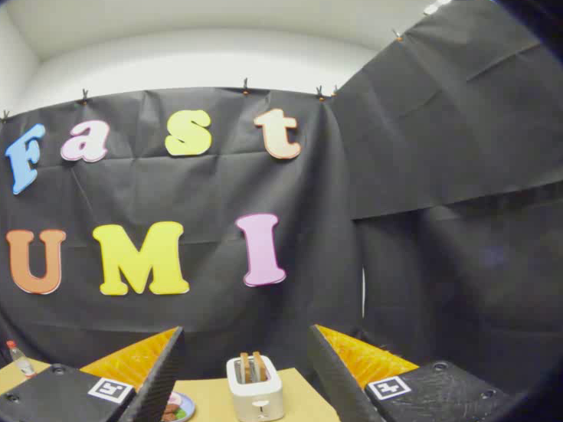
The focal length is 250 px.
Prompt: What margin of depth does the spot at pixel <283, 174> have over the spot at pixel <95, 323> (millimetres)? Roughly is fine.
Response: 428

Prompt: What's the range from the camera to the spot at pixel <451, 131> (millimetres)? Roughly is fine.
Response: 566

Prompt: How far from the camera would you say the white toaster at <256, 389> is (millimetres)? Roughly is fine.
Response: 415

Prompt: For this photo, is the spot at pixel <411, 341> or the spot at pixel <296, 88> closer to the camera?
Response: spot at pixel <411, 341>

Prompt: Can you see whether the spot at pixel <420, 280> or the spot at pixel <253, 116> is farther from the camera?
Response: spot at pixel <253, 116>

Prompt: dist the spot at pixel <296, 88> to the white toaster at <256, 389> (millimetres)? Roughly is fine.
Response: 1517

